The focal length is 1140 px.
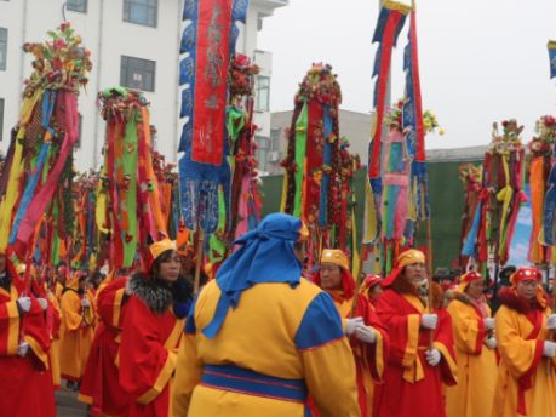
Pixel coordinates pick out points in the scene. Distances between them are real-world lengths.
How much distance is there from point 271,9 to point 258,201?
118ft

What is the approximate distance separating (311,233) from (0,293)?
2790 mm

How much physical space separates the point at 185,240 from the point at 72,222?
8.71ft

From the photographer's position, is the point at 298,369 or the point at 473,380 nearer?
the point at 298,369

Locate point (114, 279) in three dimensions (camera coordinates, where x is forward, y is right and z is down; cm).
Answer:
(1074, -156, 68)

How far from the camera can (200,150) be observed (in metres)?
8.17

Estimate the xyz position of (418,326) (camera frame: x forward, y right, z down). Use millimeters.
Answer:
(8543, 1032, 875)

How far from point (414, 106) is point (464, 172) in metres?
4.28

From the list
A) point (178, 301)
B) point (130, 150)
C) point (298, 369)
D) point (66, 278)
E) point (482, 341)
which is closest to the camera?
point (298, 369)

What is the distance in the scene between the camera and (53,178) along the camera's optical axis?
8.98m

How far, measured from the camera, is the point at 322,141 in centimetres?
954

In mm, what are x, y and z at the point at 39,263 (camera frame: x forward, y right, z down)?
(15988, -3407, 786)

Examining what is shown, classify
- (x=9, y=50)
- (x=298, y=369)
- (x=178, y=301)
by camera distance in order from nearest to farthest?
(x=298, y=369) < (x=178, y=301) < (x=9, y=50)

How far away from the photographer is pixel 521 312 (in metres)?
9.62

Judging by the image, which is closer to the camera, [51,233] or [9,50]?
[51,233]

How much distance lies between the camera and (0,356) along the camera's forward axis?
8319 mm

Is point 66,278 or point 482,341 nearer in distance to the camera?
point 482,341

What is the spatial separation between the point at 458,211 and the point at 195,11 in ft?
46.4

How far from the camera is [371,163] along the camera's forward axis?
8927 mm

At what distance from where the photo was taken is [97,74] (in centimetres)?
3978

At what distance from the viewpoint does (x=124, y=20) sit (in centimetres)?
4049

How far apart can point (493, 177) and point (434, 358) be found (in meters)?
4.03

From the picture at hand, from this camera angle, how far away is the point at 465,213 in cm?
1277
